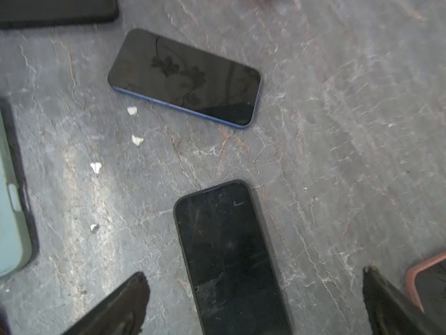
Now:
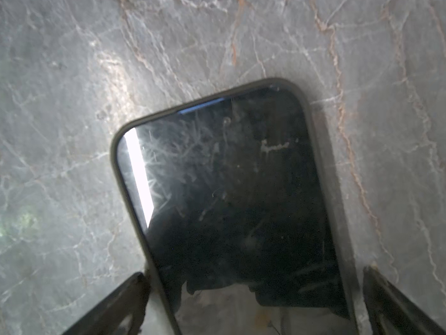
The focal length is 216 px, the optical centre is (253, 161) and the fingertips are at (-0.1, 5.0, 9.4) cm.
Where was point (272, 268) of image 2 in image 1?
[240, 256]
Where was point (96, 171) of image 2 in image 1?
[157, 220]
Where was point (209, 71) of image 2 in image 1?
[211, 176]
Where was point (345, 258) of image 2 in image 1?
[271, 254]
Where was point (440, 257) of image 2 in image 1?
[310, 250]
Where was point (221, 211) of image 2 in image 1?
[218, 231]
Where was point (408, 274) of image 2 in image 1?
[299, 260]
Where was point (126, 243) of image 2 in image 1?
[168, 256]
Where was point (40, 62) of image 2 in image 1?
[140, 174]
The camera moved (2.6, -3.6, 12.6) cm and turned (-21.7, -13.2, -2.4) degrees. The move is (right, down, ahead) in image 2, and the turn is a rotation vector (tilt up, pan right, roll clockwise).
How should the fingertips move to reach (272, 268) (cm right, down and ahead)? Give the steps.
Same point in image 1: (240, 256)
Lens distortion: small, but non-square pixels can throw off triangulation
Depth by eye ≈ 9.1 cm
Right of the camera ≈ 0.8 cm
Down from the camera ≈ 4.2 cm
From the fingertips = (right, down, depth) - fingertips = (0.8, 4.2, 9.1) - (-0.1, 5.0, 9.4) = (0.9, -0.8, -0.3) cm
Would the fingertips close on that exact spot? yes
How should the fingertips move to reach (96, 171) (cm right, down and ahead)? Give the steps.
Same point in image 1: (157, 220)
Lens distortion: small
Corrected for the turn = (157, 220) rotated by (21.7, 13.2, 2.4) degrees = (214, 133)
Disparity in x = 214 - 96 = 118 px
Pixels from centre = 214 - 253 = -39 px
Depth = (focal length * move right - pixels from centre * move ahead) / disparity = (216 * 2.6 - (-39) * 12.6) / 118 = (561.6 - (-491.4)) / 118 = 1053 / 118 = 8.9 cm
Right of the camera = (x - centre x) * depth / focal length = (96 - 253) * 8.9 / 216 = -6.5 cm
Down from the camera = (y - centre y) * depth / focal length = (171 - 161) * 8.9 / 216 = 0.4 cm
From the fingertips = (right, down, depth) - fingertips = (-6.5, 0.4, 8.9) - (-0.1, 5.0, 9.4) = (-6.4, -4.6, -0.5) cm
Would the fingertips close on that exact spot? no
